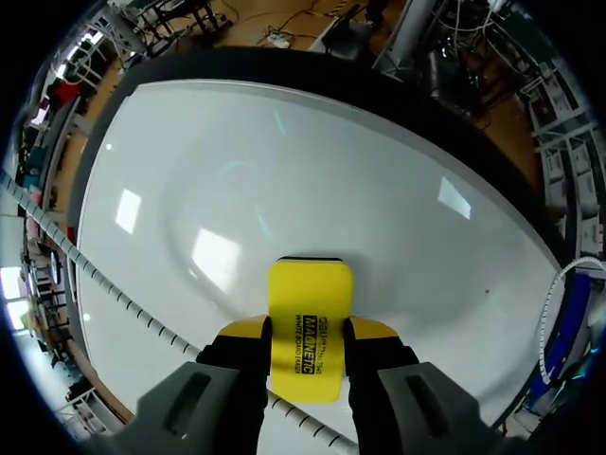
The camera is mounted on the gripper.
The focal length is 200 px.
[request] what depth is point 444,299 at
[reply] roughly 13.2 cm
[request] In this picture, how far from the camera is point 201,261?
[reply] roughly 14.0 cm
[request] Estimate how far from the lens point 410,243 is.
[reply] roughly 13.5 cm
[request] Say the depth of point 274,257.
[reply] roughly 13.8 cm
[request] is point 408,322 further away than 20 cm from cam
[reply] no
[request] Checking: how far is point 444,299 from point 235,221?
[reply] roughly 18.0 cm
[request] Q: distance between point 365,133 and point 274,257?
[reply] roughly 11.7 cm
